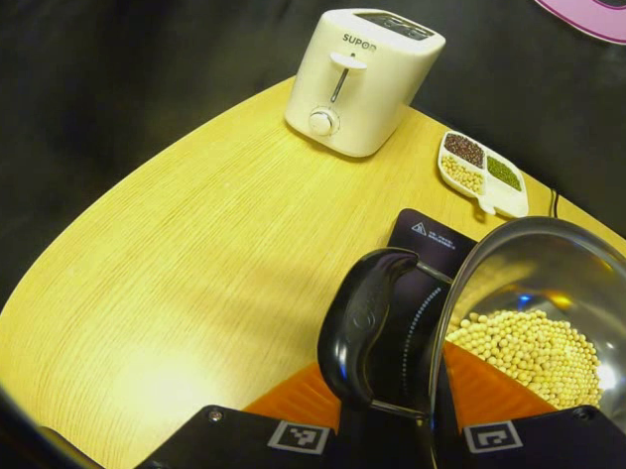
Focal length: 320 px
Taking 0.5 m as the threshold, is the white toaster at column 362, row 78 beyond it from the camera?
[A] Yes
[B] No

[B]

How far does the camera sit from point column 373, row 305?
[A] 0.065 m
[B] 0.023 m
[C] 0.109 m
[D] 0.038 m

[C]

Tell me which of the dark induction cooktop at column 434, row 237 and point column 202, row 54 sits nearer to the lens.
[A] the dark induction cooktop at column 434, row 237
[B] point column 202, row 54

[A]

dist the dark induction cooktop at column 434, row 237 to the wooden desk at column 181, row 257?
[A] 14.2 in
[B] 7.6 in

[B]

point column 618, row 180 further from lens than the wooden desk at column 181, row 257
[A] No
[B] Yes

[B]

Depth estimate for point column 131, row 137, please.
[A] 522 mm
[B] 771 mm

[A]

